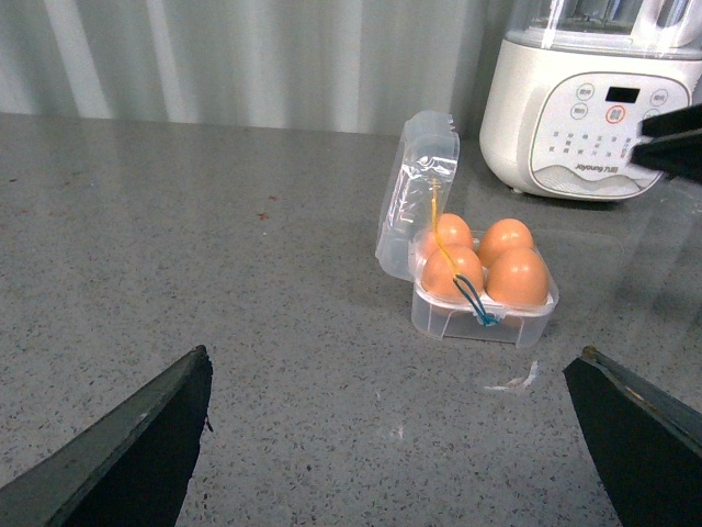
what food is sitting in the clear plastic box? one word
Eggs
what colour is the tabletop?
Speckled dark grey
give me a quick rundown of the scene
A clear plastic container with its lid open sits on a speckled grey surface, holding four brown eggs, with a yellow and blue cord hanging over it. A white kitchen appliance with a control panel stands behind it to the right, in front of a pale ribbed backdrop. Dark gripper fingers show at the lower left and lower right, and another dark shape pokes in at the right edge.
The point at (607,443) from the point at (151,313), distance? I need it in centimetres.
Looks like 31 centimetres.
What's the spatial distance between the point at (463,282) and the pale ribbed wall at (221,56)? I need it in centimetres.
I'd say 61 centimetres.
What's the camera depth reading for the point at (598,320)? I need it in centimetres.
I'd say 34 centimetres.
Compute the norm of the vector from the point at (632,46) to the point at (598,320). I need it in centimetres.
My estimate is 31 centimetres.
